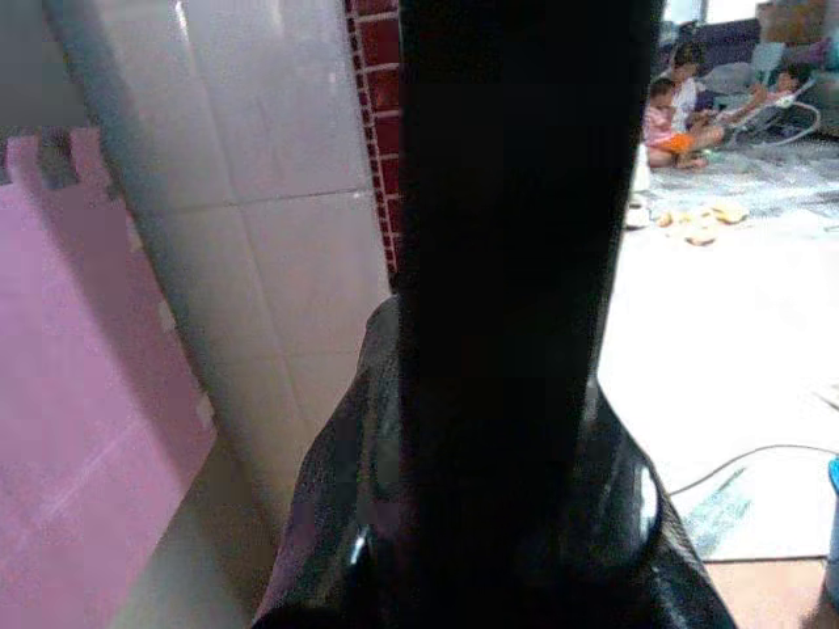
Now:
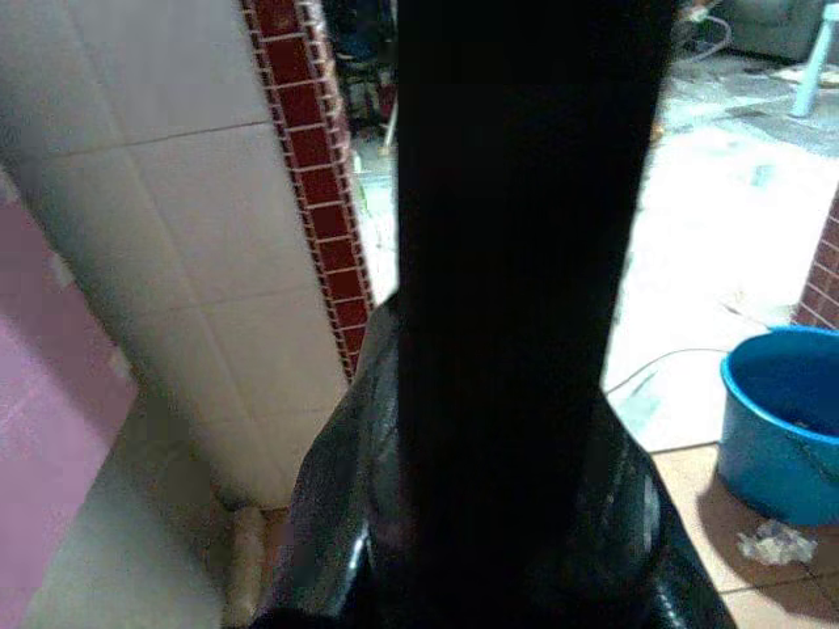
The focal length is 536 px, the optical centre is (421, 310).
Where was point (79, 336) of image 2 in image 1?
[174, 379]
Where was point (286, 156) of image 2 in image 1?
[382, 221]
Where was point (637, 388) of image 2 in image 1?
[723, 485]
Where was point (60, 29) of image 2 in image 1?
[198, 103]
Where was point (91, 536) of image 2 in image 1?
[160, 581]
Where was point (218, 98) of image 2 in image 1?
[325, 166]
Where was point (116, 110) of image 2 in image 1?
[233, 173]
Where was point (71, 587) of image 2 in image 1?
out of view
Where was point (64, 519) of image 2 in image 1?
[141, 560]
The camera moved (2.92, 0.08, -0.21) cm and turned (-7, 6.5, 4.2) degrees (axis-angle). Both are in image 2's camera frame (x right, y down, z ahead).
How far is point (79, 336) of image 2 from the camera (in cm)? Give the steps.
Match in image 1: (174, 379)
Lens distortion: small
Corrected for the turn = (174, 379) rotated by (7, -6.5, -4.2) degrees = (103, 336)
Disparity in x = 103 - 79 = 24 px
Pixels from centre = 103 - 421 = -318 px
Depth = (focal length * move right - pixels from centre * move ahead) / disparity = (536 * 2.92 - (-318) * (-0.21)) / 24 = (1565.12 - 66.78) / 24 = 1498.34 / 24 = 62.4 cm
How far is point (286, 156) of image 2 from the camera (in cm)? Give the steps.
Match in image 1: (382, 221)
Lens distortion: small
Corrected for the turn = (382, 221) rotated by (7, -6.5, -4.2) degrees = (309, 156)
Disparity in x = 309 - 286 = 23 px
Pixels from centre = 309 - 421 = -112 px
Depth = (focal length * move right - pixels from centre * move ahead) / disparity = (536 * 2.92 - (-112) * (-0.21)) / 23 = (1565.12 - 23.52) / 23 = 1541.6 / 23 = 67.0 cm
